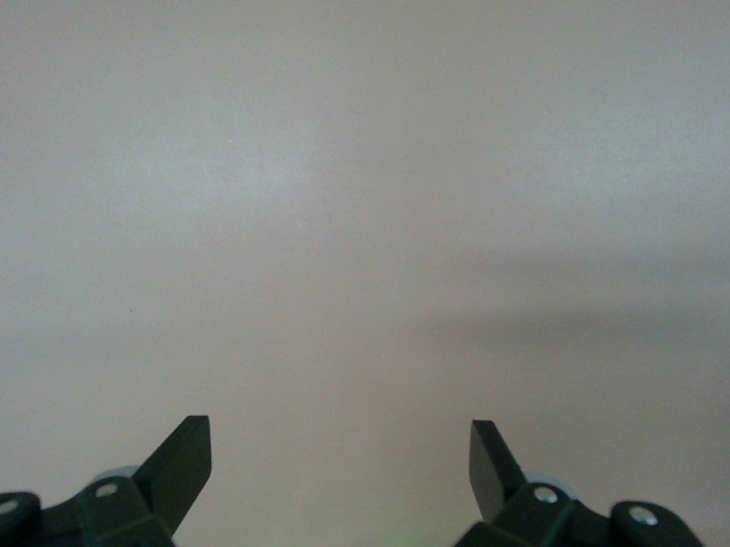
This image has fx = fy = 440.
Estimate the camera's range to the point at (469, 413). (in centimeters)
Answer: 61.3 cm
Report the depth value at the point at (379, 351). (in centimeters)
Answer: 60.4 cm
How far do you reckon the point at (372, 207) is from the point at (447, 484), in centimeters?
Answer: 40.6 cm
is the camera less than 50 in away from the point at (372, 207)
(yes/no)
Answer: yes
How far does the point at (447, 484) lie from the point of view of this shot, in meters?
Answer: 0.629 m
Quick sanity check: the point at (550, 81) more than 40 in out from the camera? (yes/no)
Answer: no
